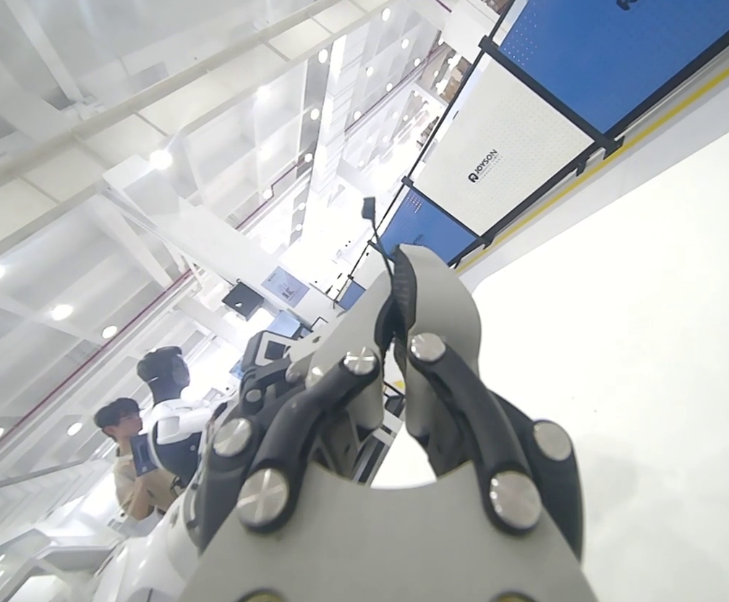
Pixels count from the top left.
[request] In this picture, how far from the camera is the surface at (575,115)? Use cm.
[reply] about 193 cm
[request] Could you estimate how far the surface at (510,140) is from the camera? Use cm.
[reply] about 227 cm
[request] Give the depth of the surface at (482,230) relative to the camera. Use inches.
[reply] about 121 in
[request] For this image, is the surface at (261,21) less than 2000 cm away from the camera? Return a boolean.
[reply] true
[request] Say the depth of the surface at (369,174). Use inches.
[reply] about 382 in
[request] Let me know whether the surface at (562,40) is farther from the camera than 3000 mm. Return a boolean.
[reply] false
